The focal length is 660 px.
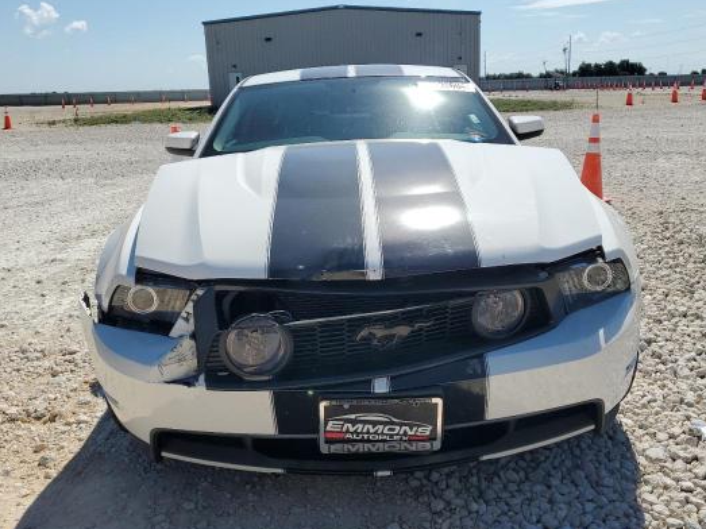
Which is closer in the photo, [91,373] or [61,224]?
[91,373]

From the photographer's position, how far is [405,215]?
7.26 ft

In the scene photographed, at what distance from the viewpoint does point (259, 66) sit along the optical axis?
30.1m

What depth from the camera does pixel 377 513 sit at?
2.17 meters

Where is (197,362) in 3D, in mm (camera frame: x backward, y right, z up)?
(-1968, -458, -289)

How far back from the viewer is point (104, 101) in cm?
5207

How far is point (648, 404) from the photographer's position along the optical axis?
2737 mm

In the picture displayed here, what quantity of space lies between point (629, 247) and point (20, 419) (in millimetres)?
2567

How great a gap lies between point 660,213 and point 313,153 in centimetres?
428

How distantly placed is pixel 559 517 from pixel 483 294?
0.77m

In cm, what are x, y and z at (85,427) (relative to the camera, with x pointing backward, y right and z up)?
(-279, -111, -68)

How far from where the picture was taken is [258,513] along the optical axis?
2.20m

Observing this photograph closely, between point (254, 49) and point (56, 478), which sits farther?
point (254, 49)

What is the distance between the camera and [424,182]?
247 cm

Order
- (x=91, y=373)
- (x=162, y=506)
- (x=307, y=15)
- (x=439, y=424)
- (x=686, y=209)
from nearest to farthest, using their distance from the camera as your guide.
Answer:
(x=439, y=424), (x=162, y=506), (x=91, y=373), (x=686, y=209), (x=307, y=15)

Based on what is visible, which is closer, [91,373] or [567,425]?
[567,425]

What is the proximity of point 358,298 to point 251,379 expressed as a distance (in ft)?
1.28

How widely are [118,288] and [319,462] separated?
0.86 metres

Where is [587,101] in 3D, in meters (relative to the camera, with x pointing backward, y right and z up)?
(-26.86, 9.68, 6.71)

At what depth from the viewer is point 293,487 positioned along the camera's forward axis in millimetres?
2316

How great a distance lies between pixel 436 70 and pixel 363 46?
87.4 ft

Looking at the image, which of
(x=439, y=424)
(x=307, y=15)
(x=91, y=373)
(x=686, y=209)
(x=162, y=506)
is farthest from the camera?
(x=307, y=15)

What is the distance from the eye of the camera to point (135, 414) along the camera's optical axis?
81.2 inches
